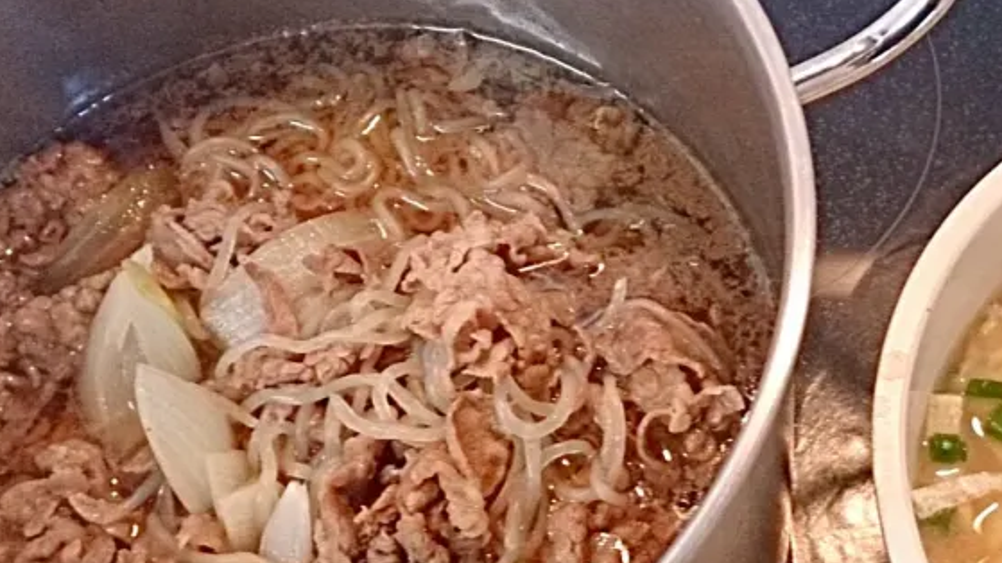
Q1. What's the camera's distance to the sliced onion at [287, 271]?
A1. 50.8 cm

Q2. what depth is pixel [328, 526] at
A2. 47.0 cm

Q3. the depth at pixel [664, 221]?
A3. 52.2 cm

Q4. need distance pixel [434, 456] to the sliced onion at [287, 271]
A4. 6.6 cm

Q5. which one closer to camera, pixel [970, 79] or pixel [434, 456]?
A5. pixel [434, 456]

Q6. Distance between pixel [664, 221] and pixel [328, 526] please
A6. 11.1 cm

